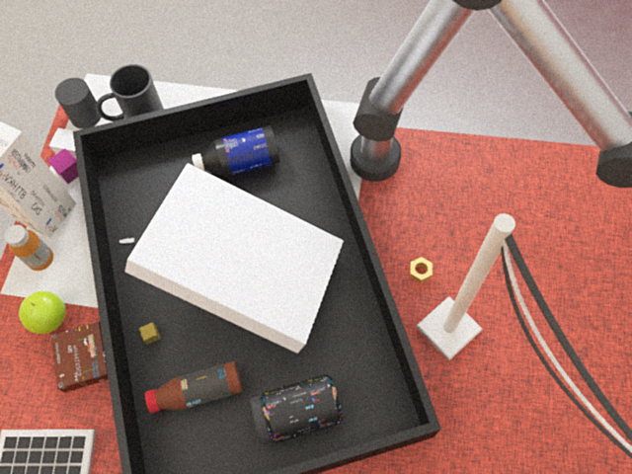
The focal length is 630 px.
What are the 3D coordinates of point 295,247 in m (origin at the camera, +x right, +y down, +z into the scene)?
(-0.029, 0.015, 0.917)

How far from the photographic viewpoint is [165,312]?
3.143ft

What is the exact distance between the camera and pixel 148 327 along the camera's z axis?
92.6 cm

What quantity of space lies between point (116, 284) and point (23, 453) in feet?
0.871

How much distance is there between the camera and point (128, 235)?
3.334ft

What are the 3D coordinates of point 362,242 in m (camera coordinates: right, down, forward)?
(0.070, 0.008, 0.940)

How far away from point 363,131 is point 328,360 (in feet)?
1.117

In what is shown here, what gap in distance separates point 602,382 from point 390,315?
31.9 cm

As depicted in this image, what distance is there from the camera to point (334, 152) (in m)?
0.988

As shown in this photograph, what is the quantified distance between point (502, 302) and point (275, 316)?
1.150 feet

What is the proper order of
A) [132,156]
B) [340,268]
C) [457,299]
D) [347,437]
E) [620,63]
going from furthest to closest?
1. [620,63]
2. [132,156]
3. [340,268]
4. [347,437]
5. [457,299]

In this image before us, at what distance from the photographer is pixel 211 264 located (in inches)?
33.71

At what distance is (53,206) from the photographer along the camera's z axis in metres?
0.996

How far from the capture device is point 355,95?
1.909 meters

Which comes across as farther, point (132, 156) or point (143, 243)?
point (132, 156)

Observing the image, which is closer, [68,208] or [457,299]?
[457,299]

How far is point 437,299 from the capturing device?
3.144 ft
